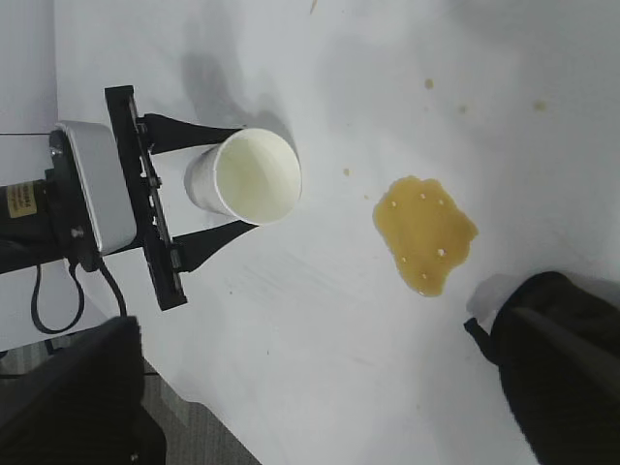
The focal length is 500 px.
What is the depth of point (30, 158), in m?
0.751
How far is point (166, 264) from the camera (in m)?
0.306
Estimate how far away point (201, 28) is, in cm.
44.0
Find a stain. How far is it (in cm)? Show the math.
Location: (424, 230)
Endpoints: (388, 191), (452, 269)
Apparent span = sqrt((452 - 388)^2 + (269 - 191)^2) = 101 px
Physical span ≈ 6.3 cm
Depth = focal length * physical span / apparent span = 500 * 6.3 / 101 = 31.2 cm
